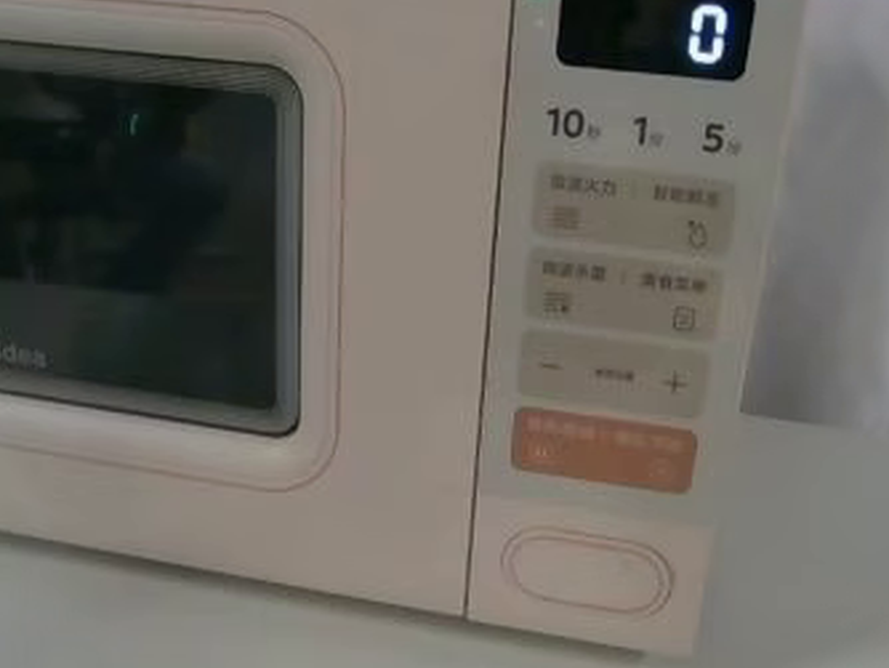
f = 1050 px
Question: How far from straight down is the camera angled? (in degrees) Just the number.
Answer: 69

